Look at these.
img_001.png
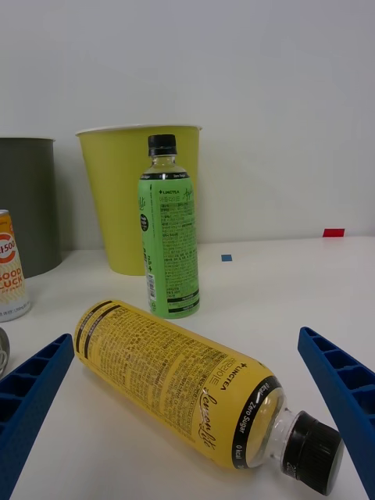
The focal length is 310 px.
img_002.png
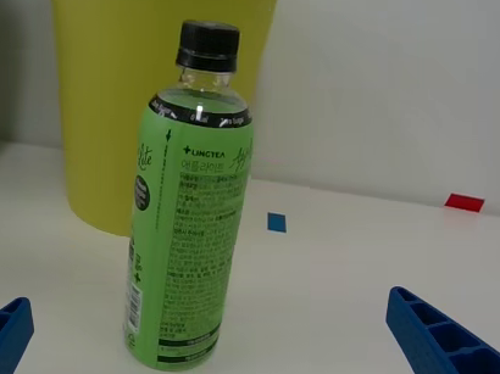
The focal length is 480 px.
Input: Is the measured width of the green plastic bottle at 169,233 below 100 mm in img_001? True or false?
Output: True
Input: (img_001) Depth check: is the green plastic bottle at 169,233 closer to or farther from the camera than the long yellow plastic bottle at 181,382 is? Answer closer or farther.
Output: Farther
